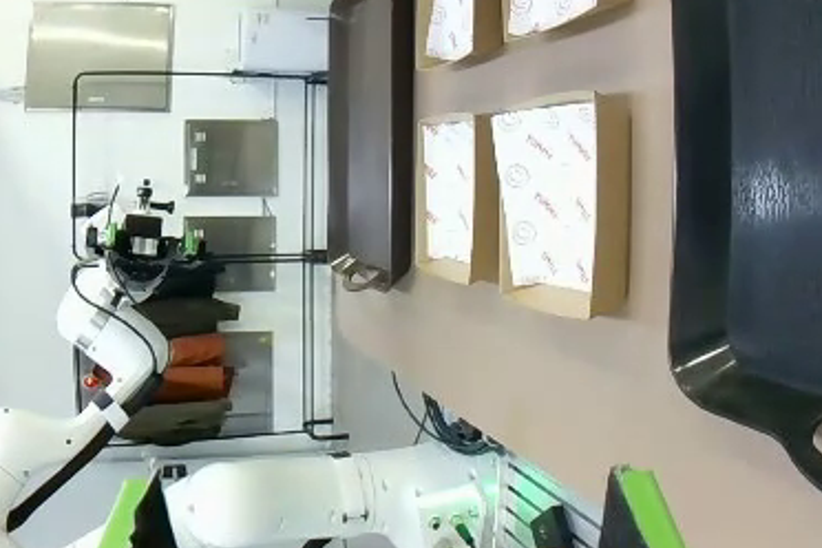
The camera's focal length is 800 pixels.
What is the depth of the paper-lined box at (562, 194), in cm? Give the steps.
True size ≈ 14.6 cm
Edge pixels: (560, 96), (566, 315)
Size in pixels = √((566 − 560)² + (315 − 96)²) = 219 px
Depth = focal length × true size / size in pixels = 800 × 14.6 / 219 = 53.3 cm
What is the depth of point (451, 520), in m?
1.01
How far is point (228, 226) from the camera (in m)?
4.25
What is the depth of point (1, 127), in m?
3.81
